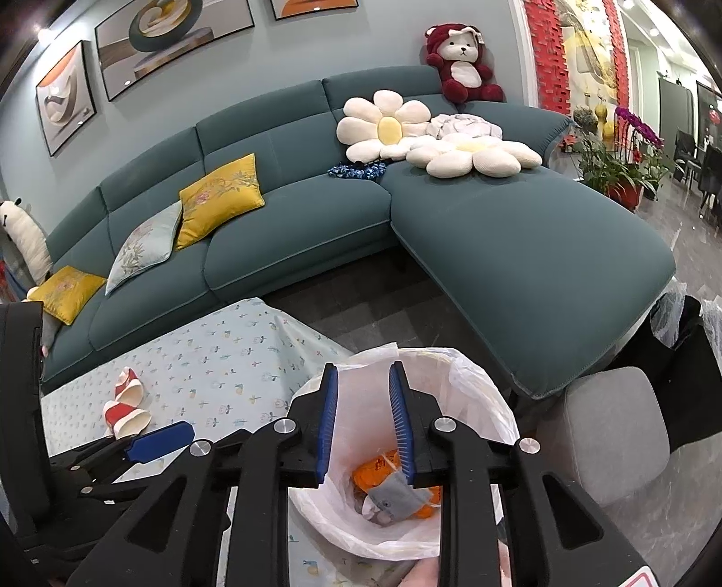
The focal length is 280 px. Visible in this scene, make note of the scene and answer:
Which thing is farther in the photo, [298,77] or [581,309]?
[298,77]

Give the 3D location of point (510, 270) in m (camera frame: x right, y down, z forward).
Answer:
(0.300, -0.049, 0.506)

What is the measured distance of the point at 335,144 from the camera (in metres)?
1.259

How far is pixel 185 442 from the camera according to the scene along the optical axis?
0.153 m

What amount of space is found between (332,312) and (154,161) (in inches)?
50.89

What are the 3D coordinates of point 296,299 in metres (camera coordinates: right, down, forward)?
(-0.282, 0.024, 1.210)

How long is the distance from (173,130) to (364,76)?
1.110 meters

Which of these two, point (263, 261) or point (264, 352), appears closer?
point (264, 352)

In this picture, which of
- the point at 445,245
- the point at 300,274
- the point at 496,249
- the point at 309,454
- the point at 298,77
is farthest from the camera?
the point at 298,77

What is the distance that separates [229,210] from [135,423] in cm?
86.4

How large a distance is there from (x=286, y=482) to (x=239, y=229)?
100.4cm

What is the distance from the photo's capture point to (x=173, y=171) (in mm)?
1156

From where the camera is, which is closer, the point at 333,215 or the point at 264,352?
the point at 264,352

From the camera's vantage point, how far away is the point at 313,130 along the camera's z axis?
1240mm

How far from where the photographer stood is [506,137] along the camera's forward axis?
1.071 m

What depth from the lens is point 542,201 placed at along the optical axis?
63.9cm

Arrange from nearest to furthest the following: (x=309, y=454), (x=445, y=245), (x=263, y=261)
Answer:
(x=309, y=454)
(x=445, y=245)
(x=263, y=261)

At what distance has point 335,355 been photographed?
0.594 m

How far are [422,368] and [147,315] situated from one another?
100.5 cm

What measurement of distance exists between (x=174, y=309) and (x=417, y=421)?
1.039m

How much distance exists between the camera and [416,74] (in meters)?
1.242

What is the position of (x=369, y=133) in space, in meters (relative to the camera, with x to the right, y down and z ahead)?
(0.040, -0.787, 1.220)

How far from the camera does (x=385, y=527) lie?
31.9 centimetres
